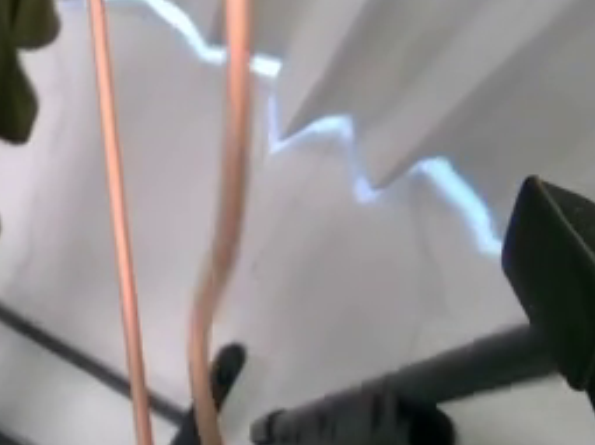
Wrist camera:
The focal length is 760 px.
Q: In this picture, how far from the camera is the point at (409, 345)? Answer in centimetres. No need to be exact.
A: Looks like 119 cm.
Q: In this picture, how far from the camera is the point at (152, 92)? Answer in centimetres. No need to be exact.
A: Looks like 120 cm.
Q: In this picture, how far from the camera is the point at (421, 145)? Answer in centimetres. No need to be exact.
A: Looks like 113 cm.
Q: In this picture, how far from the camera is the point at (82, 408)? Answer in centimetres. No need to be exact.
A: Looks like 100 cm.
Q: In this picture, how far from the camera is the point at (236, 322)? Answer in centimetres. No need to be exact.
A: Looks like 111 cm.
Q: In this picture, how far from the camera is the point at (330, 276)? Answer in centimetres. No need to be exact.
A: Looks like 119 cm.
